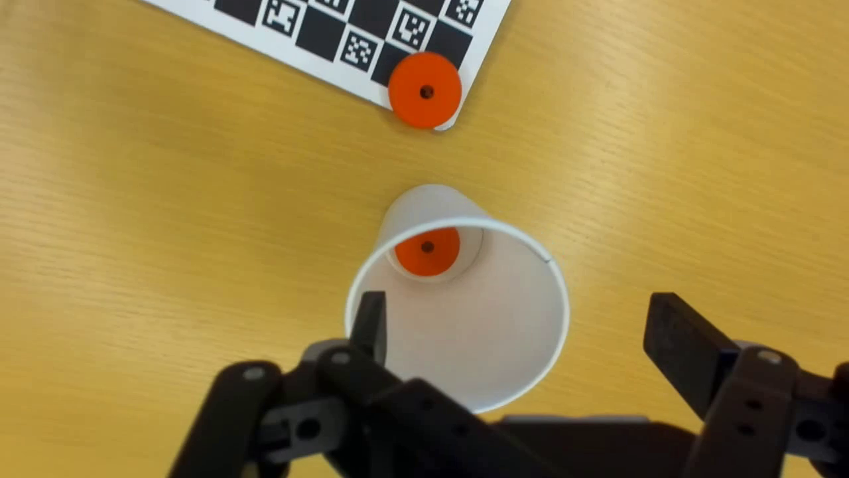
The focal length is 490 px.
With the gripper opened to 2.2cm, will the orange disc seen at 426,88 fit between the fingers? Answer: No
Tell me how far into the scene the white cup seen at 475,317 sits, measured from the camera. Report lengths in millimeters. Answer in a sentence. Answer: Measured from the camera, the white cup seen at 475,317 is 253mm away.
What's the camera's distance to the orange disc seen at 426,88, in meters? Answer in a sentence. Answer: From the viewpoint of this photo, the orange disc seen at 426,88 is 0.250m away.
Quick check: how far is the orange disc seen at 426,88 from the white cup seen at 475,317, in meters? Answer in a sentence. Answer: The orange disc seen at 426,88 and the white cup seen at 475,317 sit about 0.121m from each other.
